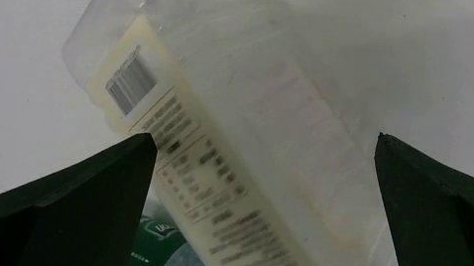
**Of the green-labelled bottle at (162, 257) and the pale label at (225, 142), which do my fingertips lie closer to?
Options: the green-labelled bottle | the pale label**
the pale label

